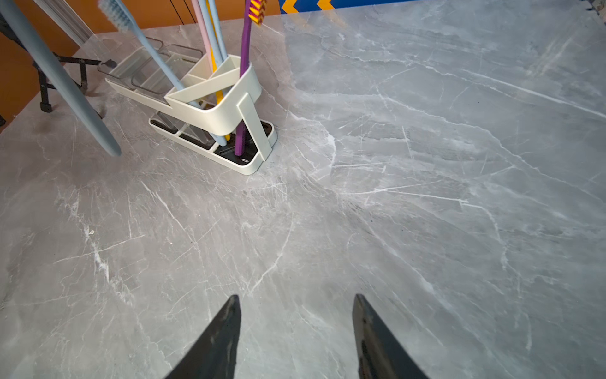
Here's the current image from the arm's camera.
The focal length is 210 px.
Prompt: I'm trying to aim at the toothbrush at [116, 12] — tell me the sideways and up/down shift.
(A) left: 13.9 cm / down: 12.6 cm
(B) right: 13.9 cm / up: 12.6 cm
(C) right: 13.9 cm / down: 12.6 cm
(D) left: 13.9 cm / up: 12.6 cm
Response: D

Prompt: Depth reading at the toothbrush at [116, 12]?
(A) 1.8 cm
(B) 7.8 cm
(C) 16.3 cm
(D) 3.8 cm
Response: C

